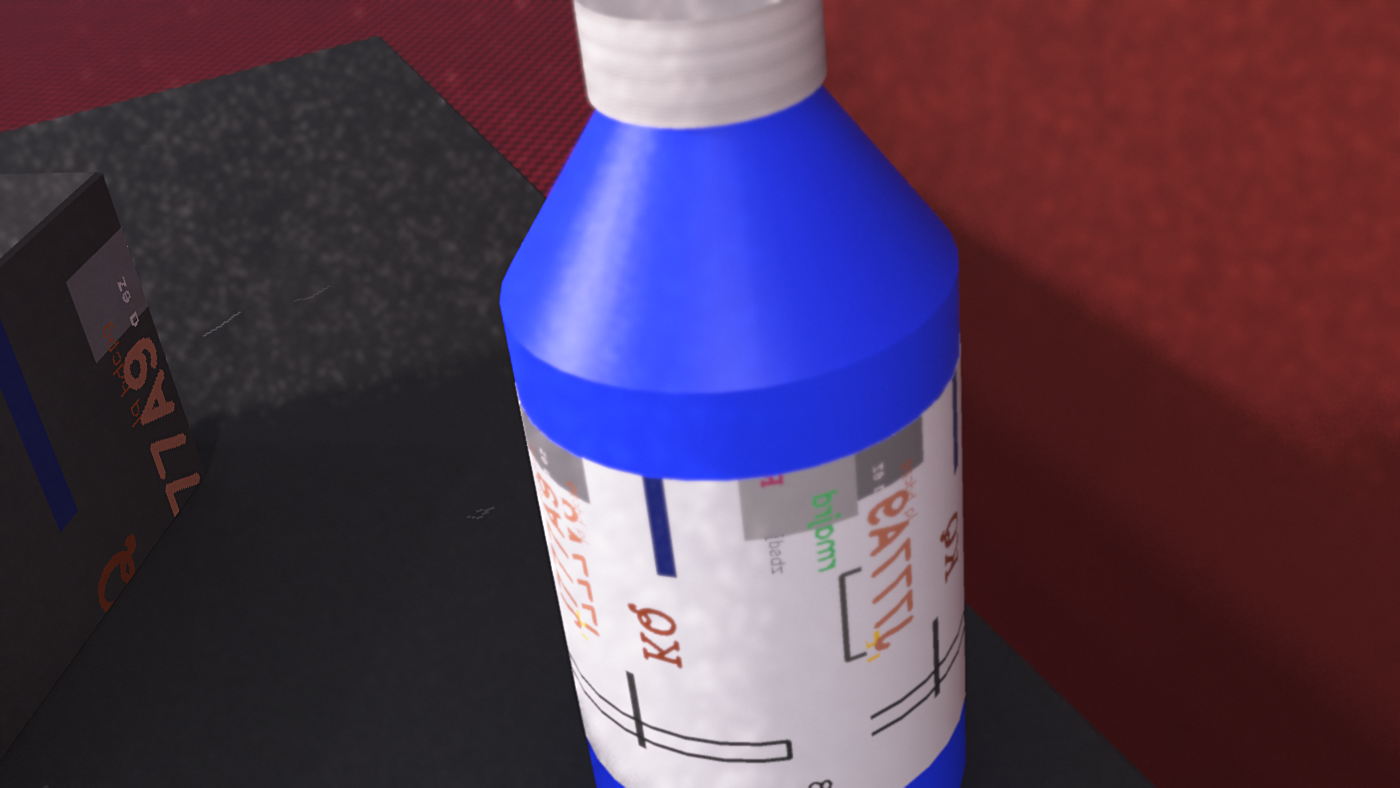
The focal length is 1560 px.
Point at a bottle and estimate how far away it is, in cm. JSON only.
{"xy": [744, 416], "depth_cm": 18.6}
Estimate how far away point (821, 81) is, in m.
0.189
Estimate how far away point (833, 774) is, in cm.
22.0
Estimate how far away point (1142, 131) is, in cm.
47.3
